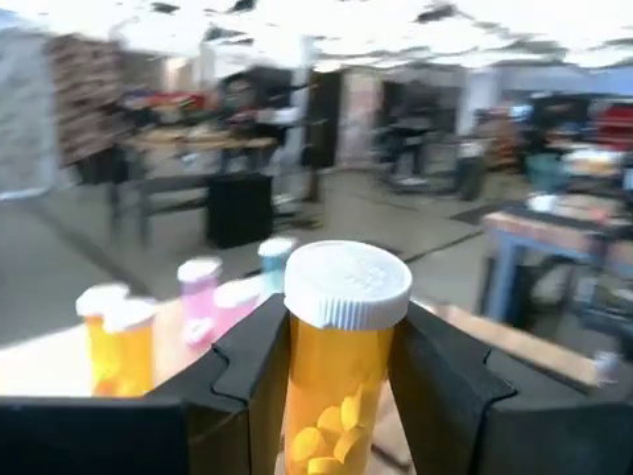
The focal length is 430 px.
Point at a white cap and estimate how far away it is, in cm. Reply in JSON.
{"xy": [347, 279], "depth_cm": 8.8}
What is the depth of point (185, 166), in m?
3.475
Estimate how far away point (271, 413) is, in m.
0.069
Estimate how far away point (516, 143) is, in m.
4.918
